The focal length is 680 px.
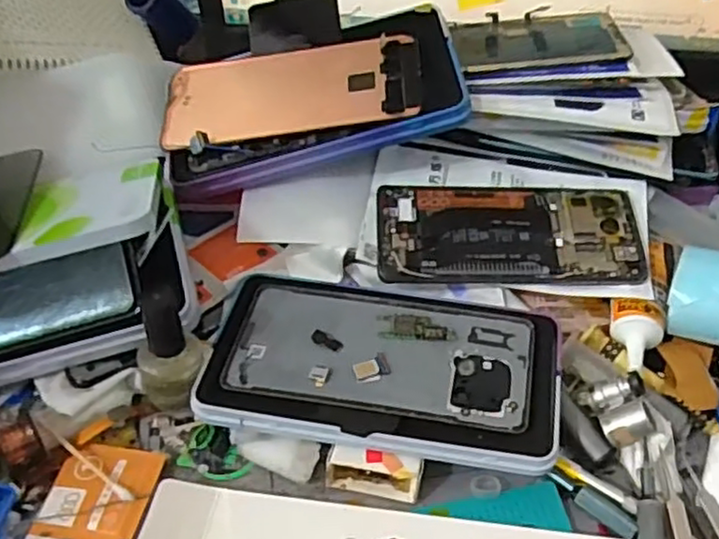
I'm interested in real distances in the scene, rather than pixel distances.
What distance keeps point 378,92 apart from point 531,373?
0.197 metres

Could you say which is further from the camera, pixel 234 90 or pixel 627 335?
pixel 234 90

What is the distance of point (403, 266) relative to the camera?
1.318ft

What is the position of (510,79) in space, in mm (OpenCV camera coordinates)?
(98, -123, 444)

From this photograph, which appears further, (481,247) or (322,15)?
(322,15)

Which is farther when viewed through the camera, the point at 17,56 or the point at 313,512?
the point at 17,56

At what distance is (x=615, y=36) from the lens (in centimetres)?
46.7

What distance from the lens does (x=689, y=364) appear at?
0.386 meters

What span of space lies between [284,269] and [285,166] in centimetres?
6.3

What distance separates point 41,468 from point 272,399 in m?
0.120

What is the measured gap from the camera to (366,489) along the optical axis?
0.350m

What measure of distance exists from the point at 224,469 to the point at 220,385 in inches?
1.70

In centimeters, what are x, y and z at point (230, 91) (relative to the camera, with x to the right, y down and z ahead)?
(-8.2, -11.5, 46.4)

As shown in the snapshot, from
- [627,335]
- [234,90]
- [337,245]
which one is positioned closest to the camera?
[627,335]

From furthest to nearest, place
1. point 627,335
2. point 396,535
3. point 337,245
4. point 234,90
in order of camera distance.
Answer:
1. point 234,90
2. point 337,245
3. point 627,335
4. point 396,535

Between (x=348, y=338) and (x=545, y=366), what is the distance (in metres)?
0.109

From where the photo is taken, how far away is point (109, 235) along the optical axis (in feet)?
1.112

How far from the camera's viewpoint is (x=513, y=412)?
34.5cm

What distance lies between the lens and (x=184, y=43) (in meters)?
0.535

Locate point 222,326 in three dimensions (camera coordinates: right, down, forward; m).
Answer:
(-0.076, 0.033, 0.393)

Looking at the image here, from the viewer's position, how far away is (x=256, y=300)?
404 mm

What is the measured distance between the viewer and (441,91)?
0.421m

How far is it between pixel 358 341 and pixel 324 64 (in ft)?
0.623
